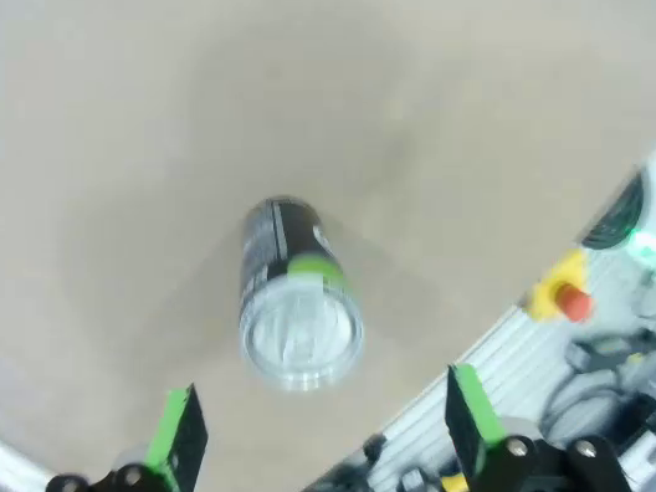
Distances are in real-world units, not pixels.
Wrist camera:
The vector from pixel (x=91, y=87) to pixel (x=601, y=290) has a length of 25.9 in.
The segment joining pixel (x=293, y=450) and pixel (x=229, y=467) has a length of 2.7 in.
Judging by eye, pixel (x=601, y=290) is 22.5 in from the camera.
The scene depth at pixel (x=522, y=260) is 14.2 in.
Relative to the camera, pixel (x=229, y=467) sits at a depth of 15.9 in.
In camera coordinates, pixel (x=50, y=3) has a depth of 8.8 in.
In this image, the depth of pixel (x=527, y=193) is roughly 13.3 in.
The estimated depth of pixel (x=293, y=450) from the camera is 16.0 in.
